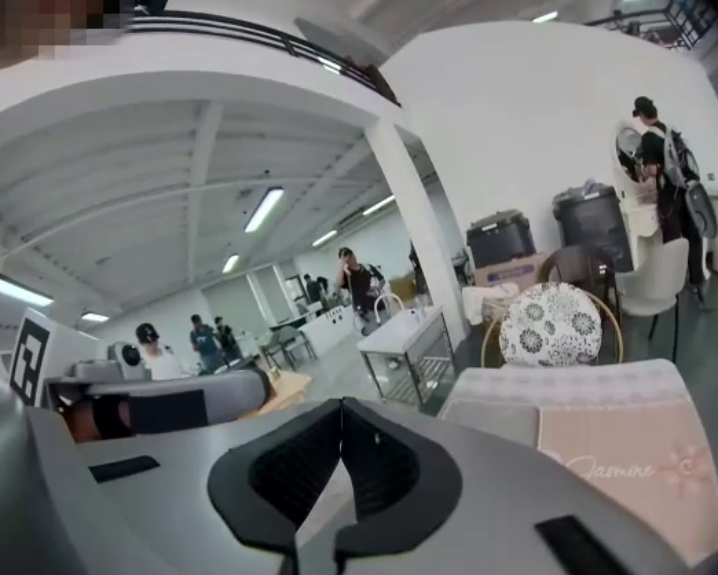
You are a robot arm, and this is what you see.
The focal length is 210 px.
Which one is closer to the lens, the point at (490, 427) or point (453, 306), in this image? point at (490, 427)
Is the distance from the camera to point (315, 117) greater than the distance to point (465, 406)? yes
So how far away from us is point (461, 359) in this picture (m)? 1.64
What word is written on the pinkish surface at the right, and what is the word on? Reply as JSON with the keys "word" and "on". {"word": "Jasmine", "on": "pinkish surface"}
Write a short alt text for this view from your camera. Wide-angle gripper view of a bright, busy indoor space with people and furniture.
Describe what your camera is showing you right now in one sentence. Beyond the dark gripper jaws is a large white-walled room with several people standing around, chairs, a white table, large dark bins and strip lights on the ceiling.
